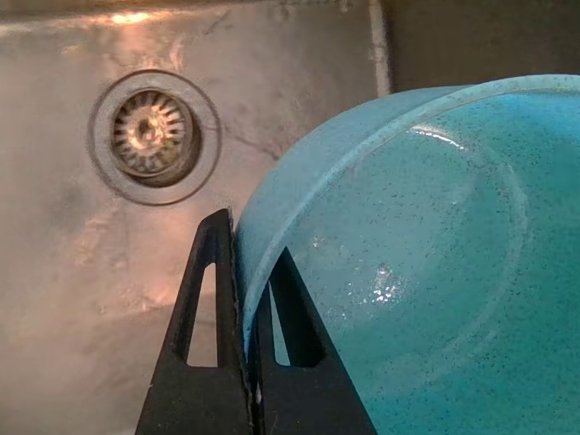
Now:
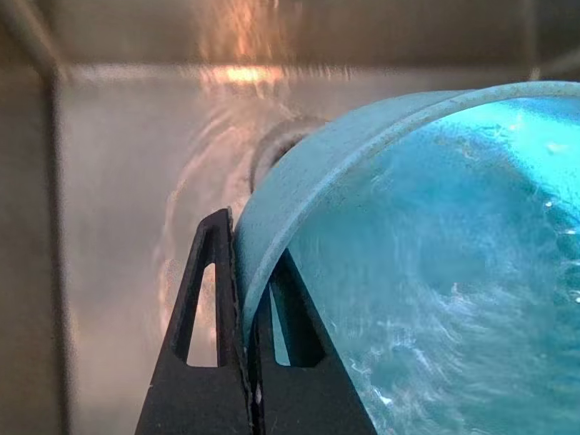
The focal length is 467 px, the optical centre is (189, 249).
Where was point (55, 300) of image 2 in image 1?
out of view
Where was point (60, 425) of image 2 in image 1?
out of view
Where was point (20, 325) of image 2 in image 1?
out of view
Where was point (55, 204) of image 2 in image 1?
out of view
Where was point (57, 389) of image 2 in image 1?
out of view
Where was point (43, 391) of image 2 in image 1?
out of view
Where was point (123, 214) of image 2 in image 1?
out of view
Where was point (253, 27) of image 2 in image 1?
out of view
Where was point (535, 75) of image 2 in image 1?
out of view
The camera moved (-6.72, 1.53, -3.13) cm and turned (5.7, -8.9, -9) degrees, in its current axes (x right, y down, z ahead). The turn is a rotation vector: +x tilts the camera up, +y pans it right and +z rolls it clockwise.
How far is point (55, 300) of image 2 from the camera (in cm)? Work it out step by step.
Match in image 1: out of view, so can't triangulate
Depth ≈ 41.5 cm
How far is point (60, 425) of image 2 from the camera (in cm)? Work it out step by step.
Match in image 1: out of view, so can't triangulate
Depth ≈ 42.1 cm
